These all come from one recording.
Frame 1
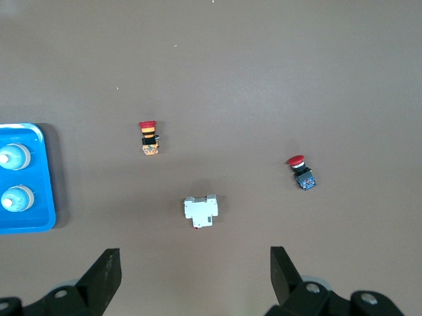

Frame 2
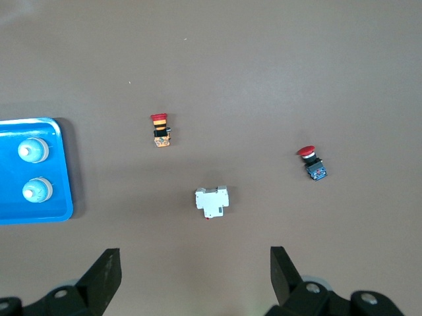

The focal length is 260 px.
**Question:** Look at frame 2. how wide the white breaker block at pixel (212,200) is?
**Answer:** 7.9 cm

